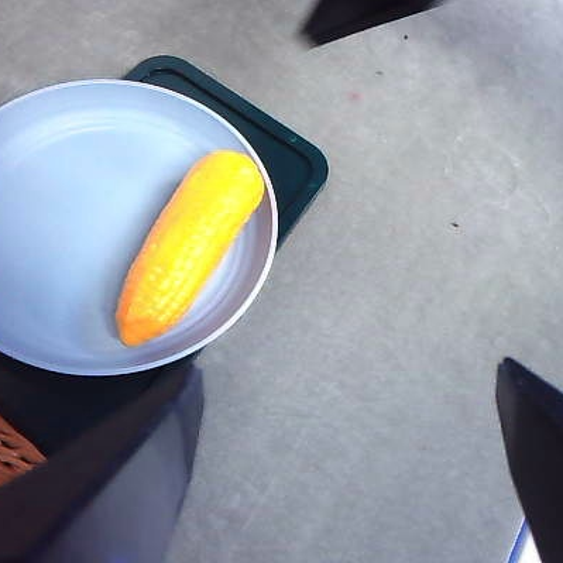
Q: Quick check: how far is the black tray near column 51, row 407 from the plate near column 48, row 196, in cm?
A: 13.5cm
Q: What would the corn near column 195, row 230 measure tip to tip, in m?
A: 0.138m
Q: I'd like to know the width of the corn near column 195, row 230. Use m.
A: 0.046m
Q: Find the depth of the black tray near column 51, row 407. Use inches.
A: 14.3in
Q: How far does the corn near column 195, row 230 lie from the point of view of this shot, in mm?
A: 389mm
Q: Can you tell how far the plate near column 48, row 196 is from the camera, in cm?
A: 41.8cm
